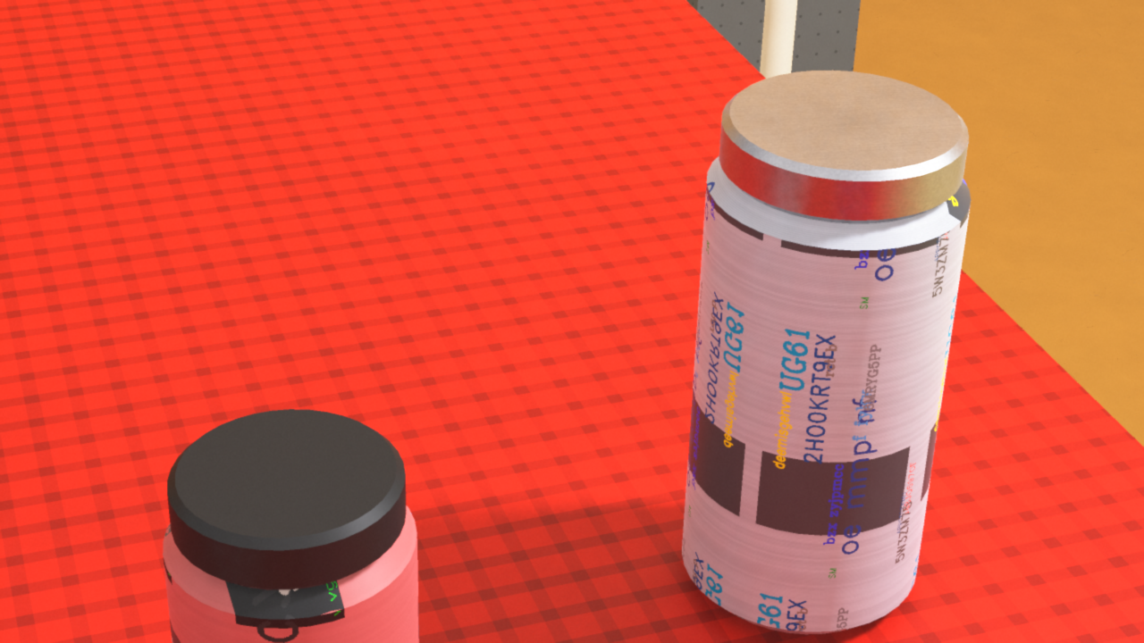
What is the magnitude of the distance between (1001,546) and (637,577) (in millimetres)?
114

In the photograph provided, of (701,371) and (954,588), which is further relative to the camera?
(954,588)

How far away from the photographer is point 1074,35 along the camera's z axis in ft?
8.214

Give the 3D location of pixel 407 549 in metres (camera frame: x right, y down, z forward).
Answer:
(-0.039, 0.055, 0.473)

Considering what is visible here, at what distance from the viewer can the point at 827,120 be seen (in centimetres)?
51.4

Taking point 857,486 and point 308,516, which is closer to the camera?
point 308,516

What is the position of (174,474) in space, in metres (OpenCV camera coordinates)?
(-0.094, 0.036, 0.466)

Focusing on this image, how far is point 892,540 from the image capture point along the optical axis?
553 mm

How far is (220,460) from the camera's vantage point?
1.545 ft

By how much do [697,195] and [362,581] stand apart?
0.371m

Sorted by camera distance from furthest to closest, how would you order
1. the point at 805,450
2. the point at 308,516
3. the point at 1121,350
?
the point at 1121,350 → the point at 805,450 → the point at 308,516

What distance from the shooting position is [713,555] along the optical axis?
1.849 ft

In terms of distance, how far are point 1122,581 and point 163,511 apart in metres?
0.293

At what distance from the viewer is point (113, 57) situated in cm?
90.1

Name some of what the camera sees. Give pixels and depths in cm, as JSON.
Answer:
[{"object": "jar", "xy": [290, 534], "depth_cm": 44.7}]

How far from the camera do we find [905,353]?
51.7 cm

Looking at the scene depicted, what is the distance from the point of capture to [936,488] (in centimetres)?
63.2

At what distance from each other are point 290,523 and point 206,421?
0.212m
